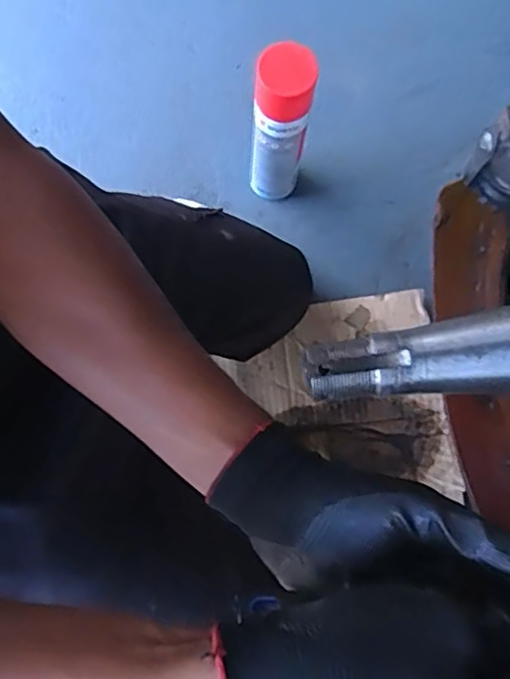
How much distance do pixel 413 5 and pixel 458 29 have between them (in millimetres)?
100

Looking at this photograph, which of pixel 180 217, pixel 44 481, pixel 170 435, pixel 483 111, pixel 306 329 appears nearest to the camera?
pixel 170 435

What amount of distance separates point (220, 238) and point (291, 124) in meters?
0.16

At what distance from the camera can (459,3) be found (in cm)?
106.4

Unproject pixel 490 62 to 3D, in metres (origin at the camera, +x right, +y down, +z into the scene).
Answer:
(0.355, -0.421, 0.984)

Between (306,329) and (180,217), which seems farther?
(306,329)

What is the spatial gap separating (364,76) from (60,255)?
2.918 ft

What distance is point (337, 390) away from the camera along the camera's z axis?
278mm

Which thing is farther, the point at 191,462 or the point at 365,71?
the point at 365,71

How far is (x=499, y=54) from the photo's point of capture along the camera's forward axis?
0.98m

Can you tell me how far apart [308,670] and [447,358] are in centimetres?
14.6

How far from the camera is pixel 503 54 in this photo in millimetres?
980

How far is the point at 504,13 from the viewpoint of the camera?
1.02 m

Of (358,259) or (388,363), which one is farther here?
(358,259)

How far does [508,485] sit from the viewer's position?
392 millimetres

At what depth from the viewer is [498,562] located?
0.918ft

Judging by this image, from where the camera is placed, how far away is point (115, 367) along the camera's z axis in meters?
0.34

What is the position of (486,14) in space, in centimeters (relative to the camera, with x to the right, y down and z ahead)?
(36.6, -51.6, 103.5)

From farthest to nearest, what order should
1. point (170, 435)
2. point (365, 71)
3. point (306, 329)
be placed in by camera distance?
point (365, 71), point (306, 329), point (170, 435)

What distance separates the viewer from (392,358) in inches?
10.81

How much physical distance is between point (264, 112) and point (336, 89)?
0.44 meters

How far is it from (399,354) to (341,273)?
60.6cm

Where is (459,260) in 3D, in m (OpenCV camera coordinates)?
(0.129, -0.049, 0.404)
